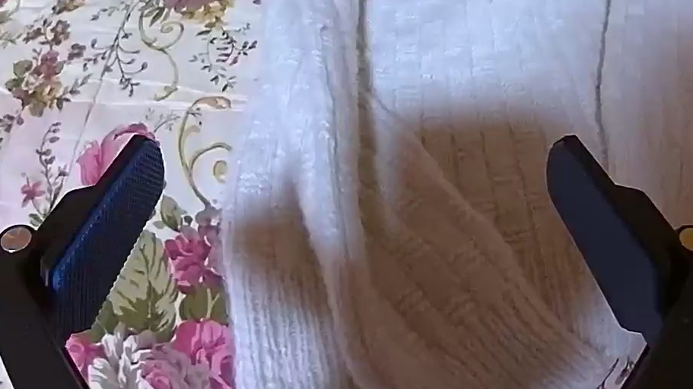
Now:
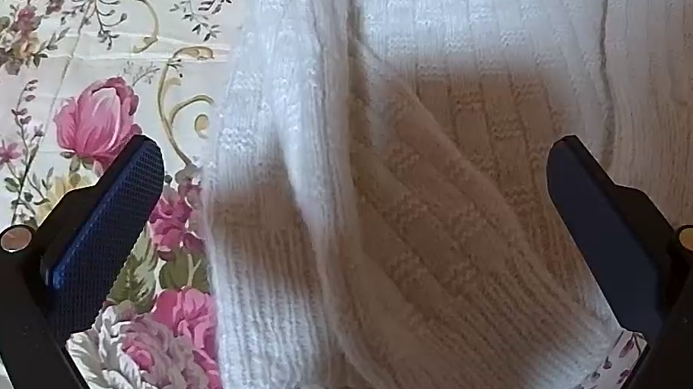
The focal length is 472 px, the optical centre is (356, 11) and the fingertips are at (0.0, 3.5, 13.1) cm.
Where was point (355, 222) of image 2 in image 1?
[363, 259]
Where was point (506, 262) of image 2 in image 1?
[503, 295]
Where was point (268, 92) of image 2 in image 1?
[284, 141]
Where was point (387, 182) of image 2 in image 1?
[393, 223]
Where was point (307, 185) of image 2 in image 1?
[320, 226]
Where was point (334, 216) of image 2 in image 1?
[344, 254]
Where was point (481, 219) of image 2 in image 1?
[480, 256]
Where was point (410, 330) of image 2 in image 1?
[414, 356]
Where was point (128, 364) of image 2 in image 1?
out of view
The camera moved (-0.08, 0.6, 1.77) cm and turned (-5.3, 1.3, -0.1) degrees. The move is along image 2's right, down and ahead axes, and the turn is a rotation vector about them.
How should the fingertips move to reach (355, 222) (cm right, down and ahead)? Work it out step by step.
In image 1: (363, 259)
Lens distortion: too large to triangulate
Depth by eye: about 14.8 cm
Right of the camera: about 0.0 cm
Down from the camera: about 7.1 cm
Offset = (right, down, depth) - fingertips = (0.0, 7.1, 14.8) - (0.0, 3.5, 13.1) = (0.0, 3.6, 1.7) cm
Between the fingers? no
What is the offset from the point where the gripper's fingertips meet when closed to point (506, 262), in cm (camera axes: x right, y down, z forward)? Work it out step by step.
In image 1: (503, 295)
Lens distortion: too large to triangulate
Depth by eye: about 15.6 cm
Right of the camera: about 5.8 cm
Down from the camera: about 9.6 cm
Offset = (right, down, depth) - fingertips = (5.8, 9.6, 15.6) - (0.0, 3.5, 13.1) = (5.8, 6.1, 2.5) cm
Between the fingers? no
